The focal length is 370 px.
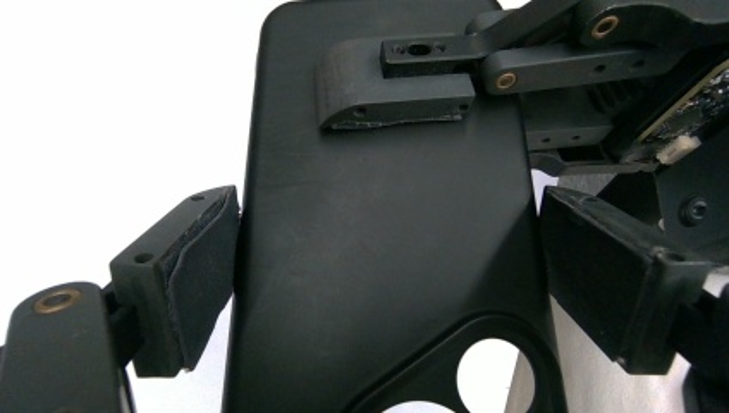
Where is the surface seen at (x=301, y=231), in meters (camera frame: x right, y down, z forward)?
(-0.014, 0.006, 0.085)

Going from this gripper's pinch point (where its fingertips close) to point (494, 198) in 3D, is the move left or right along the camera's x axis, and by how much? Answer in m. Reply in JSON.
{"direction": "right", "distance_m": 0.021}

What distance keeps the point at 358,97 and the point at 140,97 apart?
0.198 meters

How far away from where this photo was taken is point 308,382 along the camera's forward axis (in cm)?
7.8

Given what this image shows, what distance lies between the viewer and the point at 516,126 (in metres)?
0.094

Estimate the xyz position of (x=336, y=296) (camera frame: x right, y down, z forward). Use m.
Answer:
(-0.006, 0.019, 0.081)

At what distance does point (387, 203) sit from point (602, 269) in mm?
45

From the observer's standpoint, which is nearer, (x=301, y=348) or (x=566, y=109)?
(x=301, y=348)

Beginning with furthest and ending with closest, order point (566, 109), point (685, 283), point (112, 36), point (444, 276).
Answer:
1. point (112, 36)
2. point (566, 109)
3. point (444, 276)
4. point (685, 283)

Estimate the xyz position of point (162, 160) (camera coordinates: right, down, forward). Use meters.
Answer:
(-0.116, -0.027, 0.214)

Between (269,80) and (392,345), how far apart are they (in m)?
0.073

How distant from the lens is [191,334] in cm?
7.3

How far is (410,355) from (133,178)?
194 millimetres

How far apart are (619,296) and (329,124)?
7.0cm

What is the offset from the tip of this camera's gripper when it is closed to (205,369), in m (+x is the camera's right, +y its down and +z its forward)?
(-0.089, 0.078, 0.072)

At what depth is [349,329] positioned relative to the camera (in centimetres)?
8.0

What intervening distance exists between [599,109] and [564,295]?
0.068m

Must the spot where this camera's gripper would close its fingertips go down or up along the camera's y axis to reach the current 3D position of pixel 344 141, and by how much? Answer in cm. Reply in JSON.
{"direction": "up", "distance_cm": 1.8}

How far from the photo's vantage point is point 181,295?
6.9 centimetres

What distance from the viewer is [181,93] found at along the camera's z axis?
0.761 ft

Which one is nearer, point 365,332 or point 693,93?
point 365,332

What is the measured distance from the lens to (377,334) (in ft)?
0.261

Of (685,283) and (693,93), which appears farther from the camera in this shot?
(693,93)

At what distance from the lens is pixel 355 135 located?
0.301ft

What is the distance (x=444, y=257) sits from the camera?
84 mm

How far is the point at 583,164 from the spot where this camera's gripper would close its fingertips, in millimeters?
75

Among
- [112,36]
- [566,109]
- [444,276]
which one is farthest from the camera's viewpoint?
[112,36]
